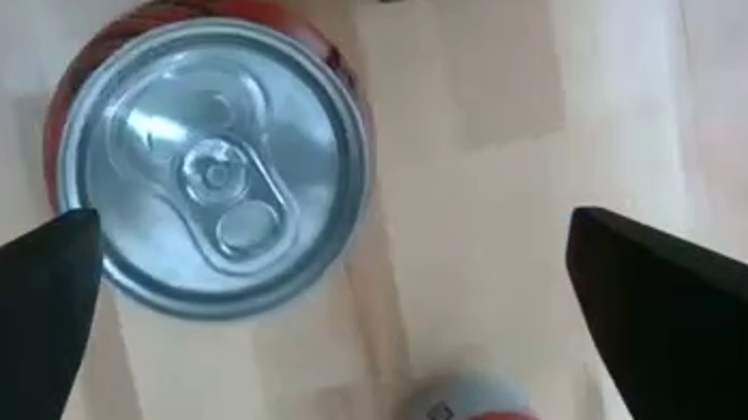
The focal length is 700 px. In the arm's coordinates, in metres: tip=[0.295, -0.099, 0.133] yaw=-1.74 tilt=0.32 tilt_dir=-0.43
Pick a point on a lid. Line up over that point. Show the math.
Lid: pixel (215, 151)
Spot straight below the gripper: (336, 223)
Gap right in the image ≈ -0.022 m
Gap up in the image ≈ 0.014 m
Image right, in the arm's axes = (cos(yaw), sin(yaw)) = (cos(-1.74), sin(-1.74)) = (-0.168, -0.986)
Image up, in the arm's axes = (-sin(yaw), cos(yaw)) = (0.986, -0.168)
Move = gap right · image right + gap up · image up = -0.022 · (-0.168, -0.986) + 0.014 · (0.986, -0.168) = (0.018, 0.019) m
New position = tip + move = (0.295, -0.099) + (0.018, 0.019) = (0.313, -0.080) m
Length of the move = √(0.018² + 0.019²) = 0.026 m
Lined up to begin with (within 0.02 m)? 0.026 ≥ 0.02, so no
